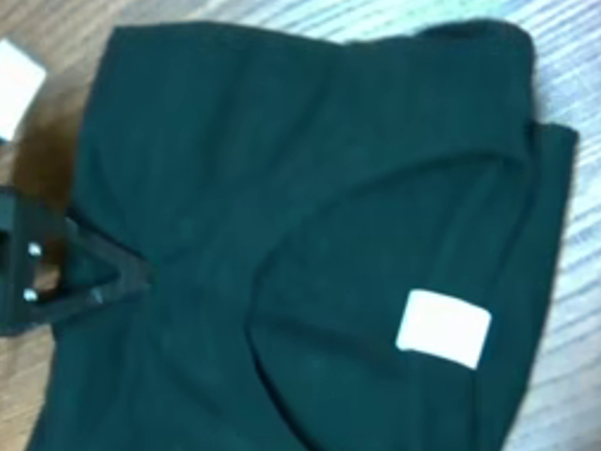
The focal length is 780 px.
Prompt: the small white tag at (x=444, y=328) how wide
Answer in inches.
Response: 1.4 inches

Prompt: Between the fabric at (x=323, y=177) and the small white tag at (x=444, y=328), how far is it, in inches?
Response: 3.4 inches

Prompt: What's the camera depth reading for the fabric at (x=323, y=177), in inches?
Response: 13.9 inches

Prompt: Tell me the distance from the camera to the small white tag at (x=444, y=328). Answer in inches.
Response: 13.7 inches

